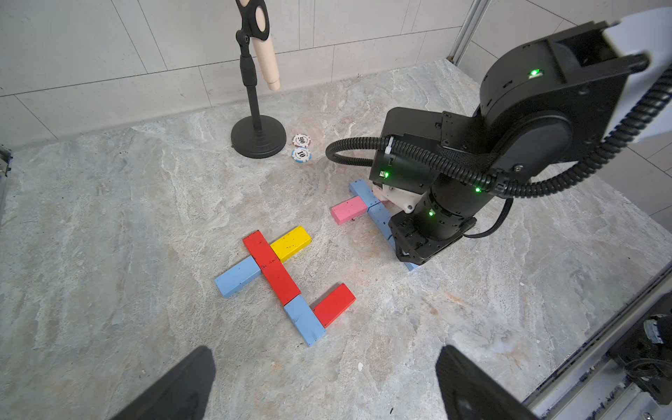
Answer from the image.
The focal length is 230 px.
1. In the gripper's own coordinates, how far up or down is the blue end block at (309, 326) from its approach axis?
It's 17.5 cm down in the gripper's frame.
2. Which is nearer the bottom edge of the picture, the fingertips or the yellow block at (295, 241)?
The fingertips are nearer the bottom of the picture than the yellow block at (295, 241).
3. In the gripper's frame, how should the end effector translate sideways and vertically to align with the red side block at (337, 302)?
Move 1.5 cm right and 16.3 cm down.
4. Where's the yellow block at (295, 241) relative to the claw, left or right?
That's left.
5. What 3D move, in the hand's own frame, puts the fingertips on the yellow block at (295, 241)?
Move the gripper 5.0 cm left, 11.2 cm down and 26.0 cm forward.
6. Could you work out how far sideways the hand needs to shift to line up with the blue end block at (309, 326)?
Estimate: 2.3 cm left.
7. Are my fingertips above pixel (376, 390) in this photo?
Yes.
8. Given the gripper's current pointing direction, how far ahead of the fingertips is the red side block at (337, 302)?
Close to 18.7 cm.
